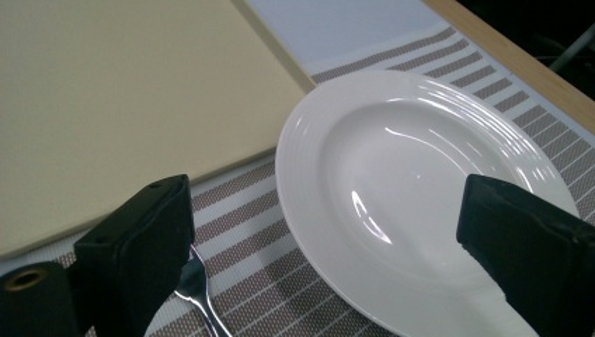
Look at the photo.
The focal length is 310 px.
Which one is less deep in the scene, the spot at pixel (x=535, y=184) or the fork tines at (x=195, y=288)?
The fork tines at (x=195, y=288)
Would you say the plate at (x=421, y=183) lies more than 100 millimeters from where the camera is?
Yes
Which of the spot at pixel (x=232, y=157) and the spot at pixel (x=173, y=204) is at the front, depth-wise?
The spot at pixel (x=173, y=204)
